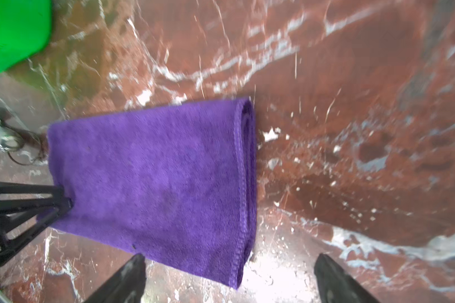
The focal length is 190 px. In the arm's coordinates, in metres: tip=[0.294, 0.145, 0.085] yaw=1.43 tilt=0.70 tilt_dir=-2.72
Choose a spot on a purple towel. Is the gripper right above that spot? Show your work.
Purple towel: pixel (154, 172)
Where the gripper would land: (262, 225)
Gap right in the picture ≈ -0.110 m
Gap up in the picture ≈ 0.044 m
Picture right, in the arm's axes = (cos(yaw), sin(yaw)) = (cos(1.43), sin(1.43)) = (0.140, 0.990)
Picture up, in the arm's axes = (-sin(yaw), cos(yaw)) = (-0.990, 0.140)
Move = gap right * picture right + gap up * picture up = -0.110 * (0.140, 0.990) + 0.044 * (-0.990, 0.140) = (-0.059, -0.103) m
New position = tip + move = (0.294, 0.145) + (-0.059, -0.103) = (0.235, 0.042) m
Distance to move = sqrt((-0.059)^2 + (-0.103)^2) = 0.119 m
Lined up (within 0.02 m)? 0.119 >= 0.02, so no
